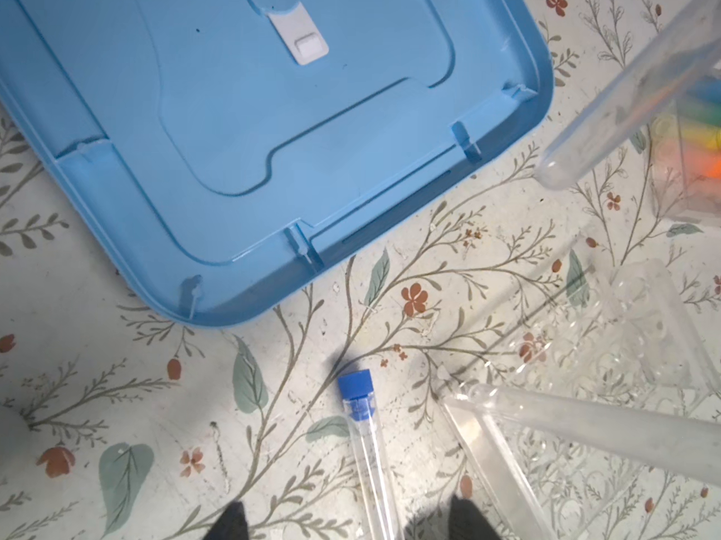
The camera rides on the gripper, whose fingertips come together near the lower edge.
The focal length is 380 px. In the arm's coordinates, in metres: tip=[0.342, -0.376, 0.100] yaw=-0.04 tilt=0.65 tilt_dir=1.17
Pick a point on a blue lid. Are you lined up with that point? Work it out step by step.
Blue lid: at (234, 156)
Going straight down, the gripper lands at: (297, 452)
Gap right in the image ≈ -0.033 m
Gap up in the image ≈ 0.126 m
Image right, in the arm's axes = (cos(yaw), sin(yaw)) = (cos(-0.04), sin(-0.04)) = (0.999, -0.040)
Image up, in the arm's axes = (-sin(yaw), cos(yaw)) = (0.040, 0.999)
Move = gap right * image right + gap up * image up = -0.033 * (0.999, -0.040) + 0.126 * (0.040, 0.999) = (-0.028, 0.127) m
Target = tip + move = (0.342, -0.376) + (-0.028, 0.127) = (0.314, -0.249) m
Length of the move = sqrt((-0.028)^2 + 0.127^2) = 0.130 m
Lined up (within 0.02 m)? 0.130 >= 0.02, so no
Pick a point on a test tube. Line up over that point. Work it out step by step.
Test tube: at (356, 385)
Going straight down, the gripper lands at: (297, 452)
Gap right in the image ≈ 0.024 m
Gap up in the image ≈ 0.029 m
Image right, in the arm's axes = (cos(yaw), sin(yaw)) = (cos(-0.04), sin(-0.04)) = (0.999, -0.040)
Image up, in the arm's axes = (-sin(yaw), cos(yaw)) = (0.040, 0.999)
Move = gap right * image right + gap up * image up = 0.024 * (0.999, -0.040) + 0.029 * (0.040, 0.999) = (0.025, 0.028) m
Target = tip + move = (0.342, -0.376) + (0.025, 0.028) = (0.367, -0.348) m
Length of the move = sqrt(0.025^2 + 0.028^2) = 0.038 m
Lined up to begin with (within 0.02 m)? 0.038 >= 0.02, so no
